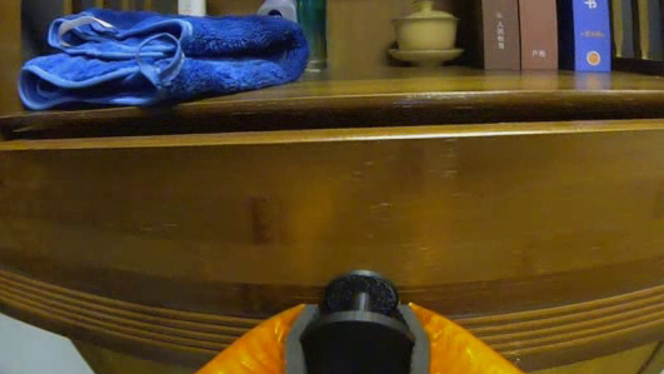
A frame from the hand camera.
what's the real distance pixel (279, 115) to the folded blue towel at (159, 55)
I need it in millimeters. Answer in JSON.
=> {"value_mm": 87}
What is the distance between the camera and pixel (309, 120) in millimeters? Answer in JSON.
=> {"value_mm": 193}
Can you tell me which is farther away, the folded blue towel at (159, 55) or the lidded tea bowl at (425, 30)? Answer in JSON.
=> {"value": "lidded tea bowl"}
Find the depth of pixel (126, 105). I need it in millimeters. Answer in JSON.
=> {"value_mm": 208}
